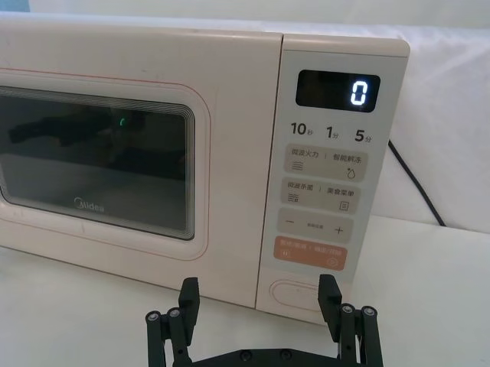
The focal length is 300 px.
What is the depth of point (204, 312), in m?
0.295
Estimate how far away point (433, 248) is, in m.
0.425
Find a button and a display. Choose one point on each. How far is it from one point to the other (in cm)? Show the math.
Button: pixel (342, 164), depth ≈ 21.5 cm
Display: pixel (322, 89), depth ≈ 20.1 cm
Offset in the image plane ≈ 5.2 cm
Depth offset = 21.5 - 20.1 = 1.4 cm
Distance = √(offset in the image plane² + depth offset²) = √(5.2² + 1.4²) = 5.4 cm
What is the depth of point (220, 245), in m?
0.268
